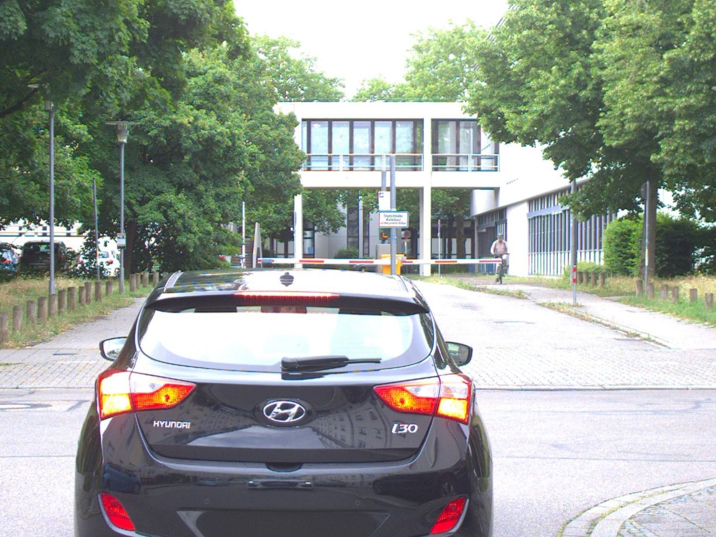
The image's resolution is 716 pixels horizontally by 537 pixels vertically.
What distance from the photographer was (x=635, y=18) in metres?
43.4

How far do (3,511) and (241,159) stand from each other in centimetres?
4611

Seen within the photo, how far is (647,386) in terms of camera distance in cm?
2145

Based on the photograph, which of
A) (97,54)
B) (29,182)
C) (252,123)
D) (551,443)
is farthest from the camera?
(252,123)

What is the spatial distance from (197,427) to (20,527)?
10.7 feet

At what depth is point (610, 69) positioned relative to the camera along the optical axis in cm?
4496

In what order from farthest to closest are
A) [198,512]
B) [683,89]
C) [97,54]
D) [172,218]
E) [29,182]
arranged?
1. [172,218]
2. [29,182]
3. [683,89]
4. [97,54]
5. [198,512]

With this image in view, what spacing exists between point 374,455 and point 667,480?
19.7 ft

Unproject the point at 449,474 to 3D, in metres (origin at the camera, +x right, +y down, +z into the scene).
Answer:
(0.36, 0.81, 6.99)

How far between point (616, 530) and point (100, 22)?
18.8 meters

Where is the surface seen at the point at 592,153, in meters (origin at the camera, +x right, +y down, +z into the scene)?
(6.35, -3.08, 47.70)

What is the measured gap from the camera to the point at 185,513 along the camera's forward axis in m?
6.82

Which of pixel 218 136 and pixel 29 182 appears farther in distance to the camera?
pixel 218 136

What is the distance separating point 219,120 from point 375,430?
47.3 metres

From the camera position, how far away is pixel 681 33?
40982 mm

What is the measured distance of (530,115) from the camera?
45.8 m

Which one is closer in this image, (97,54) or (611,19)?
(97,54)

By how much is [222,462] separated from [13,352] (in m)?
19.1

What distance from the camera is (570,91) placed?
44840mm

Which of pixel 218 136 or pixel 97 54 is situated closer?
pixel 97 54

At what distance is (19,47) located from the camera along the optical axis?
103 ft

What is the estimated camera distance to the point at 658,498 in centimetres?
1170

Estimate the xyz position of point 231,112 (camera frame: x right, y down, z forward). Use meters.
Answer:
(-4.00, -4.88, 55.31)
